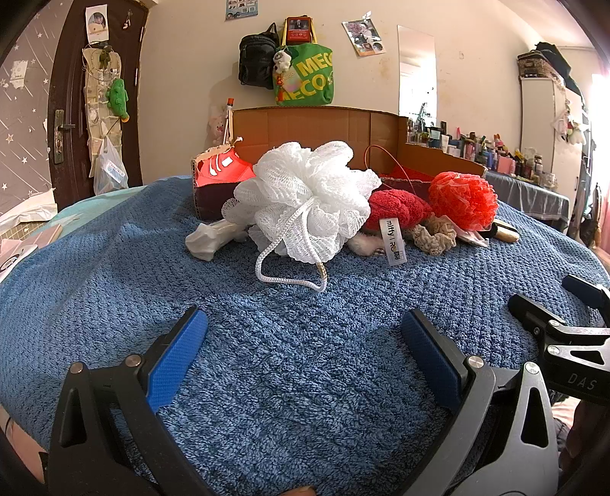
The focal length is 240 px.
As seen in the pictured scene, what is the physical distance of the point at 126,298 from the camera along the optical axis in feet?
0.364

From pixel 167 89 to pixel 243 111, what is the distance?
1.252 meters

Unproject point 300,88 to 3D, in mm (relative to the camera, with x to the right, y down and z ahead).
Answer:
(-13, -816, 1045)

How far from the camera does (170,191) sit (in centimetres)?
34.2

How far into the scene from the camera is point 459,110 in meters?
1.204

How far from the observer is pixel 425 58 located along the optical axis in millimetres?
1051

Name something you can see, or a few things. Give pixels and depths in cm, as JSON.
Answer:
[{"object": "crumpled white bag", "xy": [208, 239], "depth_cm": 15.5}, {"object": "white tag", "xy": [394, 239], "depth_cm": 15.1}, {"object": "white pouf", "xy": [305, 198], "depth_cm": 13.3}]

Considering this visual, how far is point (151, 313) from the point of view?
0.105 metres

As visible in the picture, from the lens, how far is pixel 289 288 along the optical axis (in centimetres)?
13.2

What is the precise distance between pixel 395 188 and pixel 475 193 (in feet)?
0.274

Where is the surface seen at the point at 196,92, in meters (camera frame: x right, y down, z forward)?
(-0.655, -0.926, 1.122)

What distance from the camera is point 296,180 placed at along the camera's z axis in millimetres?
132

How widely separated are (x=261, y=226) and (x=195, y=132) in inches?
57.18

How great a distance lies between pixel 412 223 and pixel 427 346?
115mm

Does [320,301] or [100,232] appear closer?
[320,301]

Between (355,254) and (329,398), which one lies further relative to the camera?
(355,254)

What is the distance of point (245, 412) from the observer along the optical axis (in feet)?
0.212

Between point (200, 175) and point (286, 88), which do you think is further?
point (286, 88)
